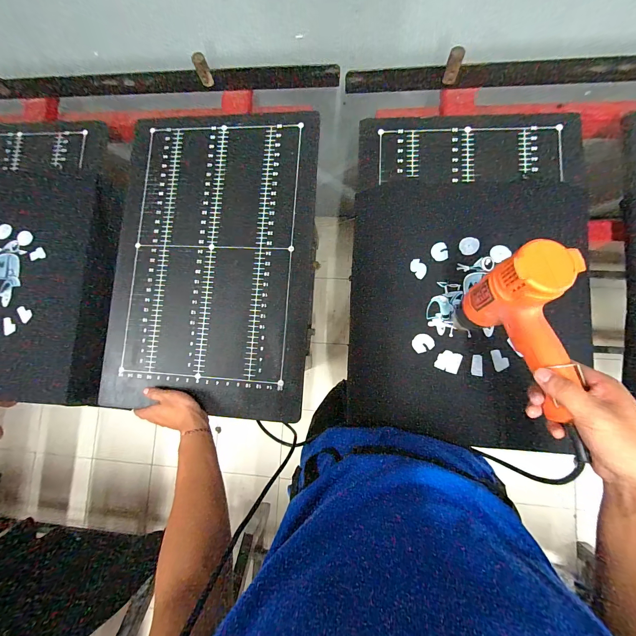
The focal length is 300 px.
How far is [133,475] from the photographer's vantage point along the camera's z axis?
170.7cm

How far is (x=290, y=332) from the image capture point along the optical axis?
1.842 feet

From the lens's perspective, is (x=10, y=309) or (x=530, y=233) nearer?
(x=530, y=233)

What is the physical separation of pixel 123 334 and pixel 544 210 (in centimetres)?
83.0

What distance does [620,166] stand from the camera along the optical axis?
571mm

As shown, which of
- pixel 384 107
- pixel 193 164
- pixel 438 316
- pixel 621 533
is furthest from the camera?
pixel 384 107

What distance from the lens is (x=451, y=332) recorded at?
1.743 ft

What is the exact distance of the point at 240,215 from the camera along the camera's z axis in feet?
2.01

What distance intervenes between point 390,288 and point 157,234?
18.77 inches

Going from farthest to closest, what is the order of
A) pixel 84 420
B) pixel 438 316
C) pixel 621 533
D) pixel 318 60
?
pixel 84 420, pixel 318 60, pixel 438 316, pixel 621 533

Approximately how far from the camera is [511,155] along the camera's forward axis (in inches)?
22.17

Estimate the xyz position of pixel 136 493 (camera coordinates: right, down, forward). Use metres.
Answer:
(-1.024, 0.991, 1.709)

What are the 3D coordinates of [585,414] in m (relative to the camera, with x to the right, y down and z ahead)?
(0.244, 0.088, 0.276)

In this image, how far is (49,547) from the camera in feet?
3.35

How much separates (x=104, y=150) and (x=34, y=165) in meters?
0.16

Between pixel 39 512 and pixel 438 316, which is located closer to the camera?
pixel 438 316

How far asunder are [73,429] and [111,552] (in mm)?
862

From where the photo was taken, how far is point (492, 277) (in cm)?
35.6

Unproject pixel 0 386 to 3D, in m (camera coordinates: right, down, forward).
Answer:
(-1.118, 0.239, 1.064)

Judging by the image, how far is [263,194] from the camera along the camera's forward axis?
0.59 metres

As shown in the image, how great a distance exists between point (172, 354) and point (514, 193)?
708 mm

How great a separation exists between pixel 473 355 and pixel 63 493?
2.46 m

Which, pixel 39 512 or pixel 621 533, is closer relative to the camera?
pixel 621 533
